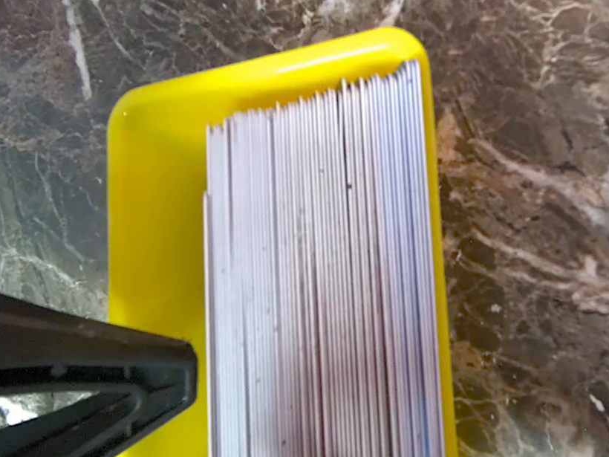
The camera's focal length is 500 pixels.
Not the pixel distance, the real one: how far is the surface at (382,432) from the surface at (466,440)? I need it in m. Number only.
0.051
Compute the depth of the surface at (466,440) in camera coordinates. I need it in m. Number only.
0.140
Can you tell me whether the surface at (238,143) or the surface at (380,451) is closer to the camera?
surface at (380,451)
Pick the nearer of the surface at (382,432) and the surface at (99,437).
surface at (382,432)
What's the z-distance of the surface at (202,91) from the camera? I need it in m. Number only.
0.141
